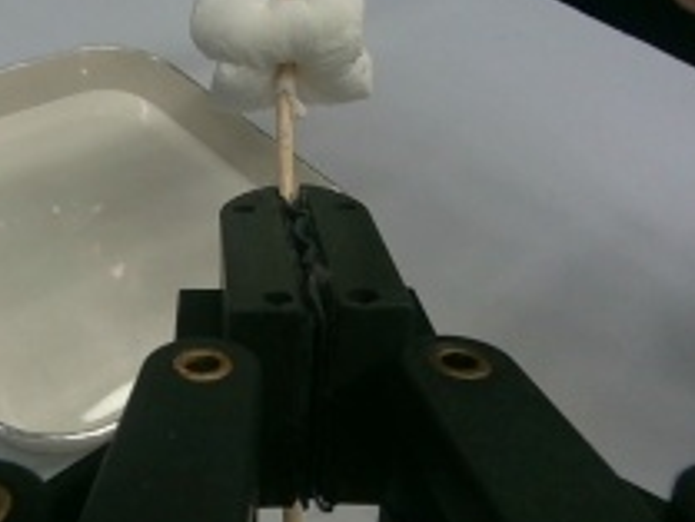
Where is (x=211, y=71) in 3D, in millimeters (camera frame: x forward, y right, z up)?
(334, -65, 90)

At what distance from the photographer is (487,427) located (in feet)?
0.22

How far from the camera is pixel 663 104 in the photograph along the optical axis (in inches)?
17.74

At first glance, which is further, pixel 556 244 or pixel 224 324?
pixel 556 244

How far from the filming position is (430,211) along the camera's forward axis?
0.31m

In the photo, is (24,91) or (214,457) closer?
(214,457)

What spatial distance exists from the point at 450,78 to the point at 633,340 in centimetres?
17.7

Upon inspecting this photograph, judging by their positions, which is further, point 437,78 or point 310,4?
point 437,78

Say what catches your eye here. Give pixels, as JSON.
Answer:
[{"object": "upright skewer", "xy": [280, 141]}]

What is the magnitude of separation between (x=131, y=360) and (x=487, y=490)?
165mm

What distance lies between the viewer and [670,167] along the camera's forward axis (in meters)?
0.40

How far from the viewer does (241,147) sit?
27.9 centimetres

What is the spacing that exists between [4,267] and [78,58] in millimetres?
109

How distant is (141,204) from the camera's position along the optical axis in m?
0.25

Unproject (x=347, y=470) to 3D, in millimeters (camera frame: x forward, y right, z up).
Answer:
(84, 0, -24)

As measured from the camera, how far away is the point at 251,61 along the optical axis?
0.461 feet

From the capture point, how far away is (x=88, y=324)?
0.688ft
